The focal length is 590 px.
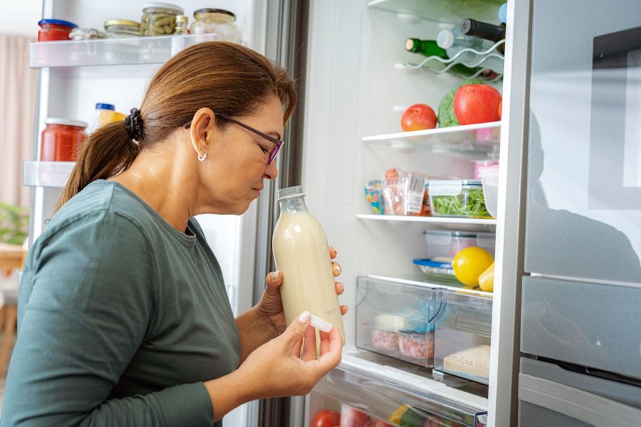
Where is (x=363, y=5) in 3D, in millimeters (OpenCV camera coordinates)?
(127, -612, 1746)

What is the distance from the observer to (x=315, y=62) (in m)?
1.68

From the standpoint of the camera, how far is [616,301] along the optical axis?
981mm

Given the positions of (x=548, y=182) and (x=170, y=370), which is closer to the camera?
(x=170, y=370)

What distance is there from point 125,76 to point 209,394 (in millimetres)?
1195

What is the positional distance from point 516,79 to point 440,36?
0.45 m

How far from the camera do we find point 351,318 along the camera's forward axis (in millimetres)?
1753

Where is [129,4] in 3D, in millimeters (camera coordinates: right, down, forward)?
(-557, -611, 1737)

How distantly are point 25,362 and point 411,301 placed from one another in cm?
108

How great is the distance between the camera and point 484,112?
1466mm

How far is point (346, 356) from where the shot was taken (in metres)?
1.64

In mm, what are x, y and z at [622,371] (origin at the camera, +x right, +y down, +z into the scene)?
(493, 259, 972)

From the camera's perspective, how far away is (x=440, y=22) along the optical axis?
185cm

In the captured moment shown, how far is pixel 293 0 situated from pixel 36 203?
920 mm

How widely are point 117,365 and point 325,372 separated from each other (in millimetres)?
295

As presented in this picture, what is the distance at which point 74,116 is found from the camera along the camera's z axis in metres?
1.77

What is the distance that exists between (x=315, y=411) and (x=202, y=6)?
1204 millimetres

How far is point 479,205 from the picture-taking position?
1.46 meters

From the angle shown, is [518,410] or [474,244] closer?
[518,410]

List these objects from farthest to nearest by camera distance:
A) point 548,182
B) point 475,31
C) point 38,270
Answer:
point 475,31 → point 548,182 → point 38,270

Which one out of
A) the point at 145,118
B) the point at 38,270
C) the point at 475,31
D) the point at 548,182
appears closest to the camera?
the point at 38,270

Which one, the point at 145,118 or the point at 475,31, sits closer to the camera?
the point at 145,118

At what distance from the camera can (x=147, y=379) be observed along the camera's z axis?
81 cm
